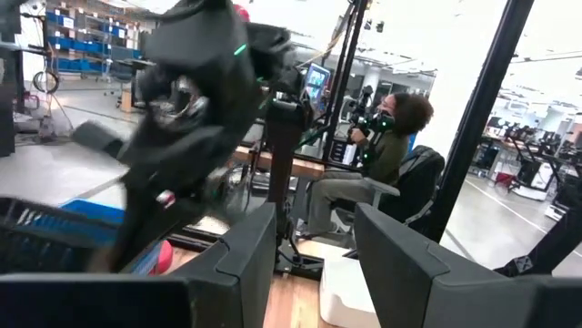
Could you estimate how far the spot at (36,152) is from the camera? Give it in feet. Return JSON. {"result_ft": 9.9}
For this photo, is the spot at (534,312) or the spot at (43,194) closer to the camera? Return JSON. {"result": "spot at (534,312)"}
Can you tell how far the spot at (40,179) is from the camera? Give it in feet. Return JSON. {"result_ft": 8.3}
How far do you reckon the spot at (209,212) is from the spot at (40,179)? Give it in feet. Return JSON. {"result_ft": 10.2}
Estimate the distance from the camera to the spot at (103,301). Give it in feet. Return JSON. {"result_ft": 0.1}
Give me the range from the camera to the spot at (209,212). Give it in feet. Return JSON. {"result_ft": 0.9}
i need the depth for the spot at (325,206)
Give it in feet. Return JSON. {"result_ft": 6.5}
